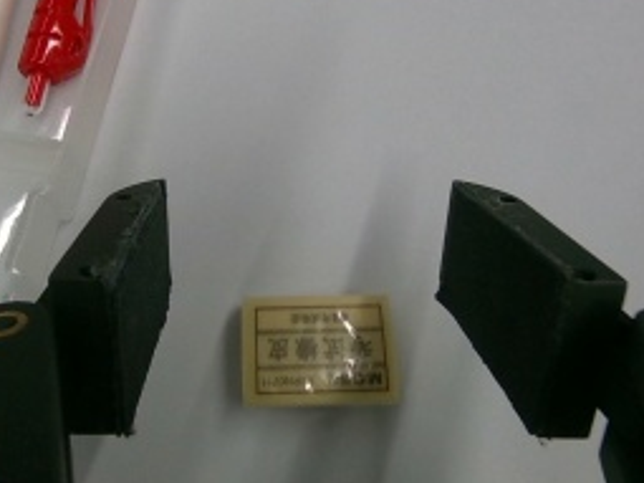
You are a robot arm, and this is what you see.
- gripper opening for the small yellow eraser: 30 mm
